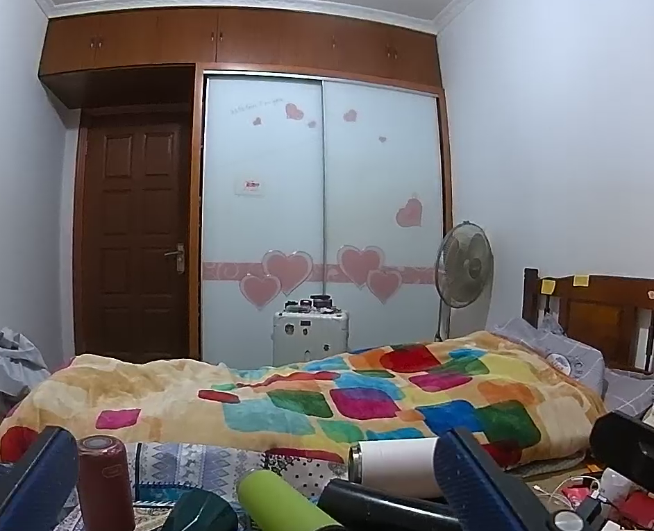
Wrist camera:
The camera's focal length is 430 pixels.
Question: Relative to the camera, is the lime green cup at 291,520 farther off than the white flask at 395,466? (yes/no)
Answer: No.

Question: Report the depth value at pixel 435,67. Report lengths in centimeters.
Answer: 260.3 centimeters.

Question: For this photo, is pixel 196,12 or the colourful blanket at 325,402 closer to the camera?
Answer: The colourful blanket at 325,402.

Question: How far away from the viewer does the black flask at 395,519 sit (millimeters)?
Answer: 376 millimeters.

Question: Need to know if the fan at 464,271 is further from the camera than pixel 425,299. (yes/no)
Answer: No.

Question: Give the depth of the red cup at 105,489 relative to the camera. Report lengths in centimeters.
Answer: 33.7 centimeters.

